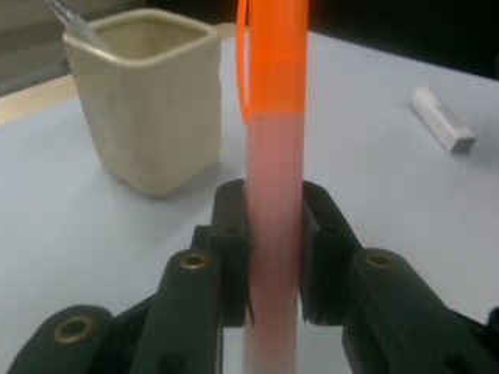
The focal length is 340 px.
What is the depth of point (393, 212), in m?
0.26
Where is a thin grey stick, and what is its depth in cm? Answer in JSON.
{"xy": [77, 25], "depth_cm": 20.3}
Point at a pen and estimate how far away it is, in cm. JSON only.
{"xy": [275, 156], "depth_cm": 8.3}
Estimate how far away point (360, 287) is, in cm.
6.6
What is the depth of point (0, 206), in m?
0.25
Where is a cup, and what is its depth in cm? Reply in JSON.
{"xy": [147, 97], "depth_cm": 19.4}
